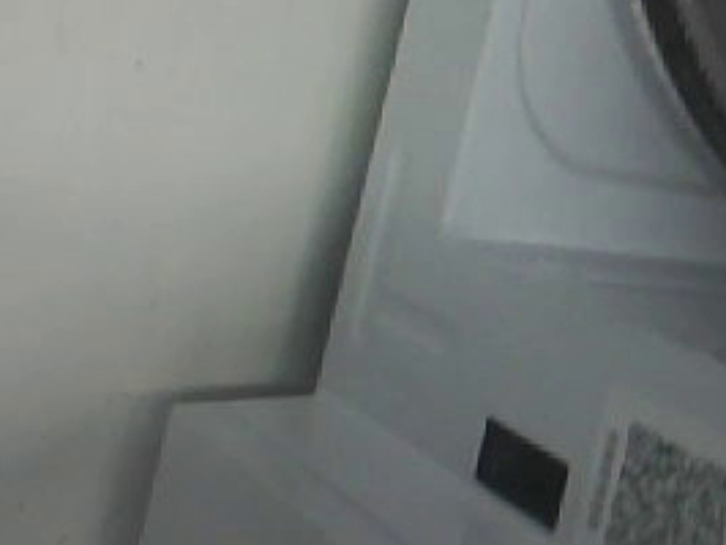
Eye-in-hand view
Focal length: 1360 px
Distance of the point at column 402, row 1 from the lens? Report lengths in centimeters. Leave out the unit.
31.0
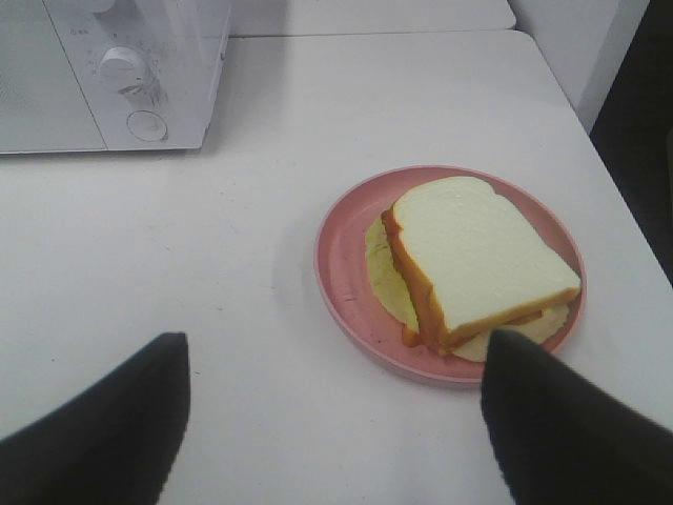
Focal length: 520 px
Distance of the point at column 109, row 427 from the lens? Report lengths in centimeters. Leave out the unit.
8.0
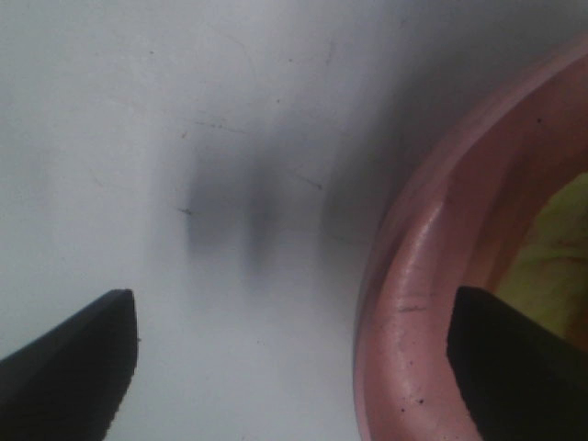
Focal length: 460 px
Distance of the point at column 432, row 224 from the lens? Report lengths in centimeters. Leave out the unit.
15.2
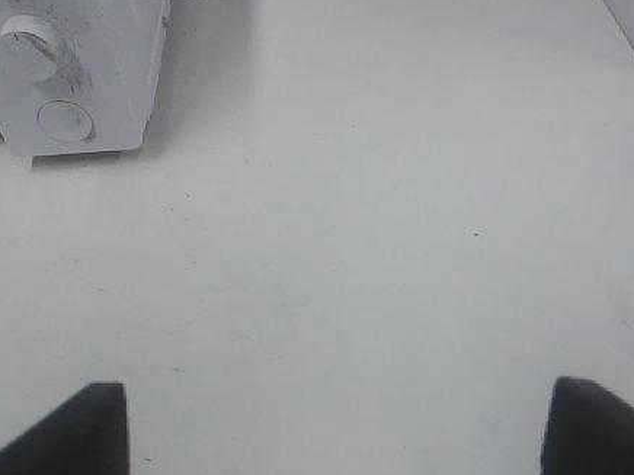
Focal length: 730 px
Distance of the point at column 338, row 15 from the lens? Report lengths in centimeters. Leave out the unit.
67.3
